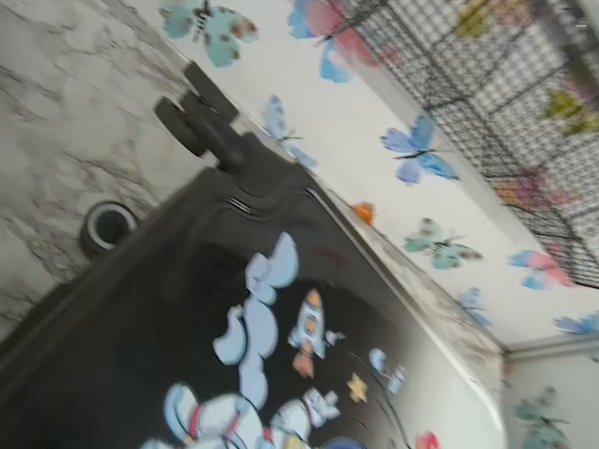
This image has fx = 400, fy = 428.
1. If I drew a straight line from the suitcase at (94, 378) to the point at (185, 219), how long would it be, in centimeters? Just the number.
10.2
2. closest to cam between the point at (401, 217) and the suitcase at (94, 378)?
suitcase at (94, 378)
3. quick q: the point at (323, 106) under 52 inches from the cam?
yes
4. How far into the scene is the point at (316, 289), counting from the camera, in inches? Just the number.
11.7
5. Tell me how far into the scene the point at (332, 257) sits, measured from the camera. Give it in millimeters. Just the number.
318
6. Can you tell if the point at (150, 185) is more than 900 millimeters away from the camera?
no
